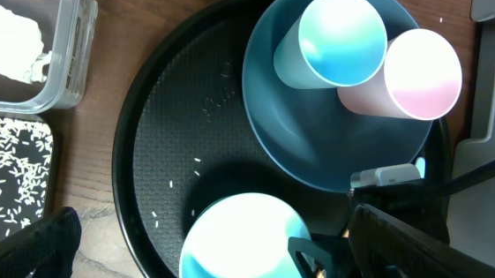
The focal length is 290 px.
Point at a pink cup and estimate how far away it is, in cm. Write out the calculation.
Location: (412, 91)
Edge pixels: (385, 61), (436, 118)
Size in the image = √((436 − 385)² + (118 − 61)²) = 76 px
Real size ≈ 6.4 cm
Depth = focal length × real size ÷ size in the image = 290 × 6.4 ÷ 76 = 24.4 cm
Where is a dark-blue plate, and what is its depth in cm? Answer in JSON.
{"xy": [326, 142], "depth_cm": 30.6}
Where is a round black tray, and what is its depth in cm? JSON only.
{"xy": [184, 133], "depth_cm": 28.3}
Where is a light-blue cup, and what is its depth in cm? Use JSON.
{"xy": [330, 53], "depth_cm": 27.3}
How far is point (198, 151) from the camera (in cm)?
28.5
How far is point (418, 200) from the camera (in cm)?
17.1
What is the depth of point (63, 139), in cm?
26.7
